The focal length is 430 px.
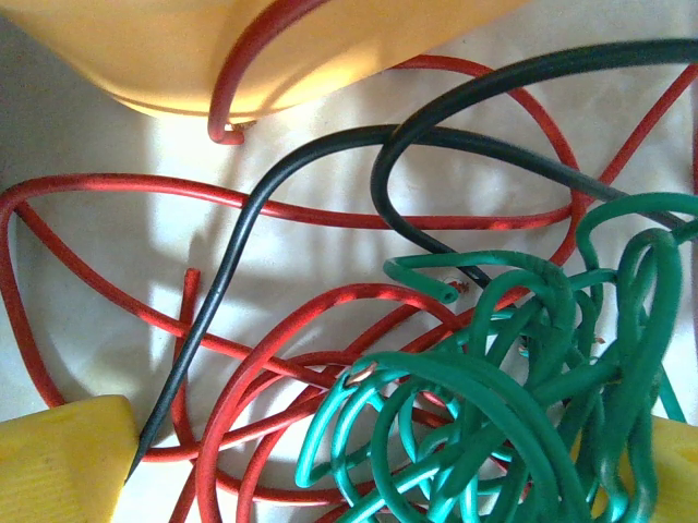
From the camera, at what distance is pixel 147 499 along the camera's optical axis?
0.098 metres

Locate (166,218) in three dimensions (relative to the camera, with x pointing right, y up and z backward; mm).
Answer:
(-43, 11, -104)

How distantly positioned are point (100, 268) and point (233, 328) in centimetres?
3.5

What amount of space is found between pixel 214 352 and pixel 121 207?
0.042 m

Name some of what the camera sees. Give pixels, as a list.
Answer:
- orange tray (131, 55)

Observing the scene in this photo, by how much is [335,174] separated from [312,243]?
0.018 meters

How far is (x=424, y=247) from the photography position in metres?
0.102

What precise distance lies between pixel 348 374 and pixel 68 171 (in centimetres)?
8.3

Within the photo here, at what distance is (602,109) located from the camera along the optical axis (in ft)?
0.372

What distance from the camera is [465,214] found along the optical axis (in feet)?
0.356

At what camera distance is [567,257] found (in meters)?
0.107

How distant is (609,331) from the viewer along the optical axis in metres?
0.108

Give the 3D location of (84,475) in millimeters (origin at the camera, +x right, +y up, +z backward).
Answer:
(-47, -39, -78)

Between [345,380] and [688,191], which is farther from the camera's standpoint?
[688,191]

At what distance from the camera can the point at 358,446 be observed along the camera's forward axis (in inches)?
4.00

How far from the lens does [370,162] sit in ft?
0.355
